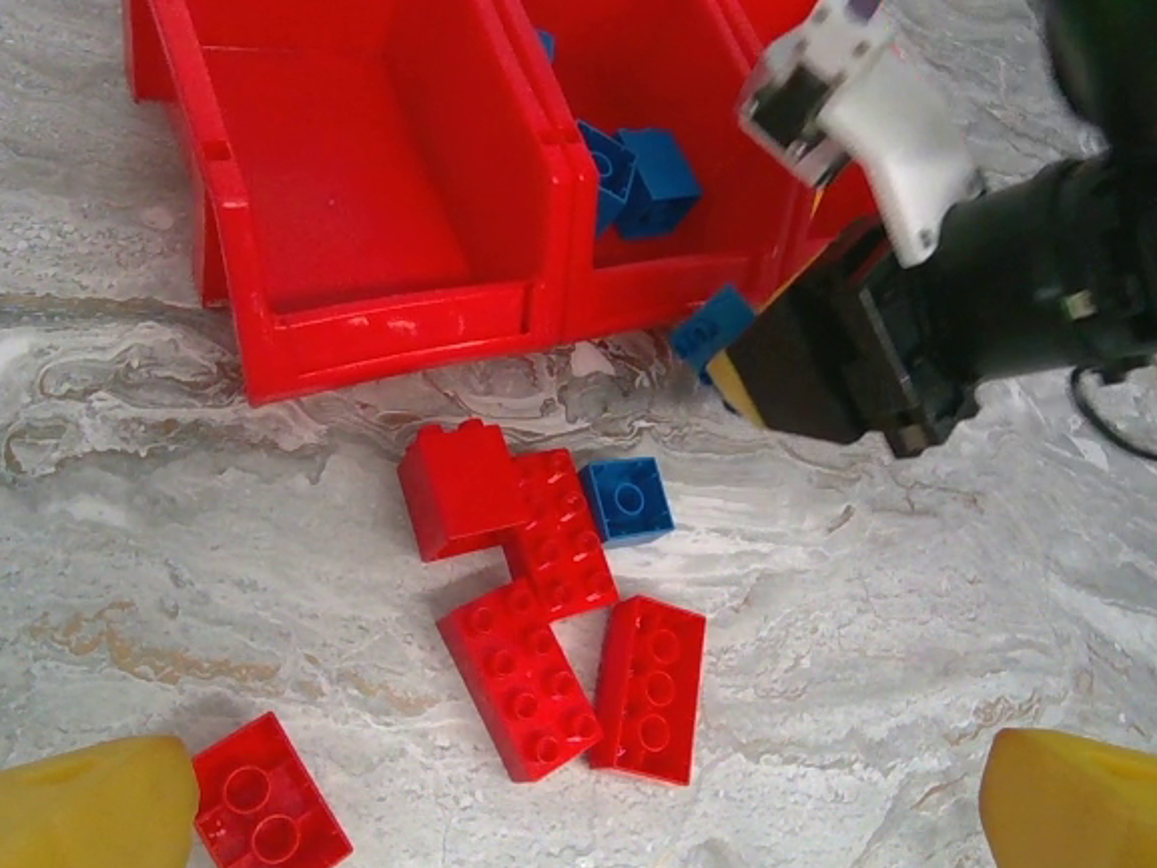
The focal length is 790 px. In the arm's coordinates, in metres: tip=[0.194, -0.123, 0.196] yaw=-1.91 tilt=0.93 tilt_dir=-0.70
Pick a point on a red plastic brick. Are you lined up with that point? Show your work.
Red plastic brick: pixel (271, 832)
Going straight down, the gripper lands at: (333, 801)
Gap right in the image ≈ -0.019 m
Gap up in the image ≈ -0.009 m
Image right, in the arm's axes = (cos(yaw), sin(yaw)) = (cos(-1.91), sin(-1.91)) = (-0.333, -0.943)
Image up, in the arm's axes = (-sin(yaw), cos(yaw)) = (0.943, -0.333)
Move = gap right × image right + gap up × image up = -0.019 × (-0.333, -0.943) + (-0.009) × (0.943, -0.333) = (-0.002, 0.021) m
New position = tip + move = (0.194, -0.123) + (-0.002, 0.021) = (0.192, -0.102) m
Length of the move = √((-0.002)² + 0.021²) = 0.021 m
Lined up (within 0.02 m)? 0.021 ≥ 0.02, so no
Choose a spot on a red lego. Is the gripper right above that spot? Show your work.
Red lego: pixel (526, 690)
Going straight down, the gripper lands at: (333, 801)
Gap right in the image ≈ 0.057 m
Gap up in the image ≈ 0.036 m
Image right, in the arm's axes = (cos(yaw), sin(yaw)) = (cos(-1.91), sin(-1.91)) = (-0.333, -0.943)
Image up, in the arm's axes = (-sin(yaw), cos(yaw)) = (0.943, -0.333)
Move = gap right × image right + gap up × image up = 0.057 × (-0.333, -0.943) + 0.036 × (0.943, -0.333) = (0.015, -0.066) m
New position = tip + move = (0.194, -0.123) + (0.015, -0.066) = (0.209, -0.189) m
Length of the move = √(0.015² + (-0.066)²) = 0.068 m
Lined up (within 0.02 m)? 0.068 ≥ 0.02, so no
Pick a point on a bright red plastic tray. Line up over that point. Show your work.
Bright red plastic tray: pixel (396, 181)
Going straight down, the gripper lands at: (333, 801)
Gap right in the image ≈ -0.004 m
Gap up in the image ≈ 0.250 m
Image right, in the arm's axes = (cos(yaw), sin(yaw)) = (cos(-1.91), sin(-1.91)) = (-0.333, -0.943)
Image up, in the arm's axes = (-sin(yaw), cos(yaw)) = (0.943, -0.333)
Move = gap right × image right + gap up × image up = -0.004 × (-0.333, -0.943) + 0.250 × (0.943, -0.333) = (0.237, -0.079) m
New position = tip + move = (0.194, -0.123) + (0.237, -0.079) = (0.431, -0.202) m
Length of the move = √(0.237² + (-0.079)²) = 0.250 m
Lined up to begin with (within 0.02 m)? 0.250 ≥ 0.02, so no
